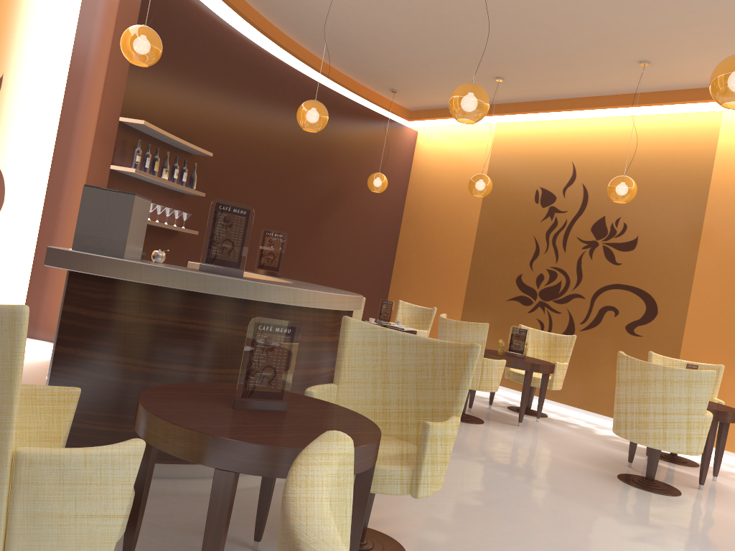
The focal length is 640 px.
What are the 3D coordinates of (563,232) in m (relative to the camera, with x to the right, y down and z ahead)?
(2.62, -0.57, 8.52)

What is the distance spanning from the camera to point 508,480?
14.8 ft

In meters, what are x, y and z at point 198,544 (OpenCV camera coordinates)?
(-0.71, 1.13, 2.66)

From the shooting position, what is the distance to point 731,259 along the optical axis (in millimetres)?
7070

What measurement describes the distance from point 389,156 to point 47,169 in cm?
536

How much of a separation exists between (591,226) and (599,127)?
4.33 ft

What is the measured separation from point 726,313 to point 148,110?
6482 millimetres

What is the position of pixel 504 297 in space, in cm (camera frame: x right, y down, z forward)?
(194, 31, 902)

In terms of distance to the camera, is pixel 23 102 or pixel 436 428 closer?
pixel 436 428

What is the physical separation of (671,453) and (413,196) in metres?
5.61

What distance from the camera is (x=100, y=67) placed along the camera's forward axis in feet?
21.7

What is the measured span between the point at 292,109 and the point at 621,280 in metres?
4.77

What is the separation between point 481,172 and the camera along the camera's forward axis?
9.57 meters

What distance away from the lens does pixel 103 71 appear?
6.60m

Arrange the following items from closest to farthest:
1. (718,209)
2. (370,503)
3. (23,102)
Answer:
(370,503), (23,102), (718,209)

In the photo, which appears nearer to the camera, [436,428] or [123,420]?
[436,428]

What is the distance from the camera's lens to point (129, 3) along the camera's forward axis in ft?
19.1

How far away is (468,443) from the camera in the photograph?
17.9 feet

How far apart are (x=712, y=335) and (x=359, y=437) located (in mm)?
6264

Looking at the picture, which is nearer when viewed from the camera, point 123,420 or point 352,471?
point 352,471

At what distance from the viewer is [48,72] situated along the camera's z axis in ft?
19.3

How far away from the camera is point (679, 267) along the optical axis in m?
7.44

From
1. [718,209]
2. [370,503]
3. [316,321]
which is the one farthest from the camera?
[718,209]
